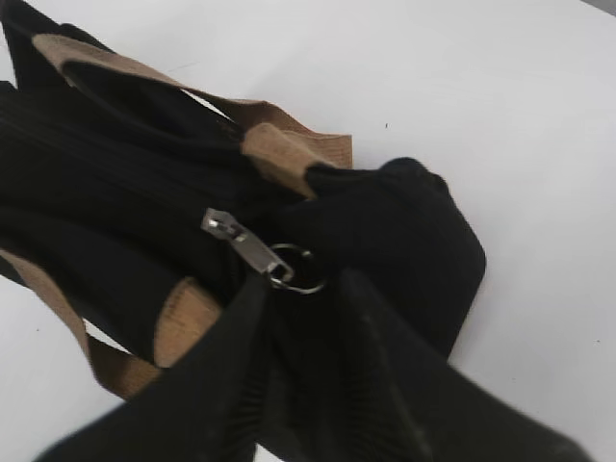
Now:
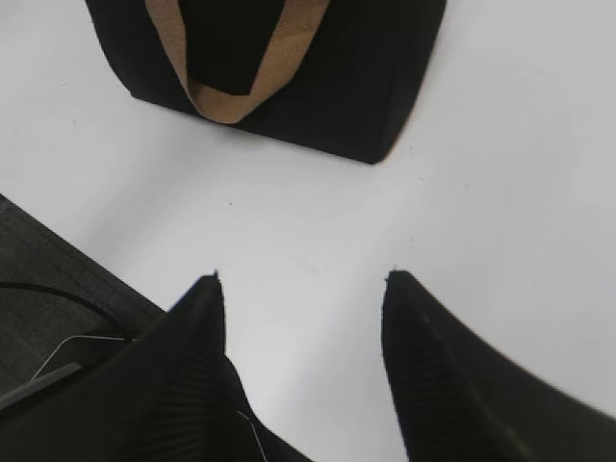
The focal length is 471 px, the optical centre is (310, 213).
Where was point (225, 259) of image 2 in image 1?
out of view
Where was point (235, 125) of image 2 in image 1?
hidden
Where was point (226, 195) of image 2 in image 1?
out of view
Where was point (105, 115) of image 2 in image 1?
[62, 332]
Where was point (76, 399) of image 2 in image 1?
on the gripper
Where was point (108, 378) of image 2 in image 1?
on the gripper
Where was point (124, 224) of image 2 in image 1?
out of view
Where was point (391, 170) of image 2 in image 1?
out of view
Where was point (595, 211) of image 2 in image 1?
out of view
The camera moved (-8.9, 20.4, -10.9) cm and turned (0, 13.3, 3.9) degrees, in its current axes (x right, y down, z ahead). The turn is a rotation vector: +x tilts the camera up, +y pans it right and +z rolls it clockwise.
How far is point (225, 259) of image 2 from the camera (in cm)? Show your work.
Match in image 1: out of view, so can't triangulate
Depth by eye ≈ 38.7 cm
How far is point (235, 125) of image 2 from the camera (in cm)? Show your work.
Match in image 1: hidden, so can't triangulate
Depth by eye ≈ 41.0 cm
